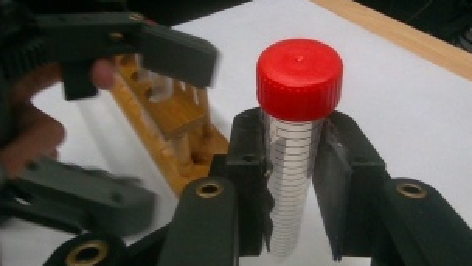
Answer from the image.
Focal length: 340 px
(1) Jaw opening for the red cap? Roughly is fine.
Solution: 17 millimeters
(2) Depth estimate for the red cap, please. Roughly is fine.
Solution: 65 millimeters
